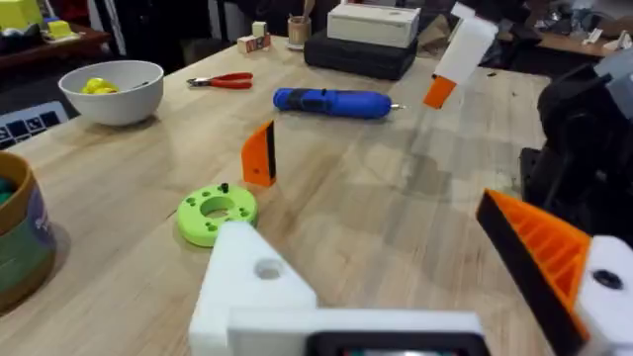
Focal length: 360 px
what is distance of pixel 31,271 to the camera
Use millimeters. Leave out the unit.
320
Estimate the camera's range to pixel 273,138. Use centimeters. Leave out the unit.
44.6
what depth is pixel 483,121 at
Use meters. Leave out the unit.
0.643
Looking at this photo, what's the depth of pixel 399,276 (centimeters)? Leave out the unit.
35.9
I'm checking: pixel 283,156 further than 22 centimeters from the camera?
Yes.
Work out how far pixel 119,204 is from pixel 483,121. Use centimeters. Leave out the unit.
59.2
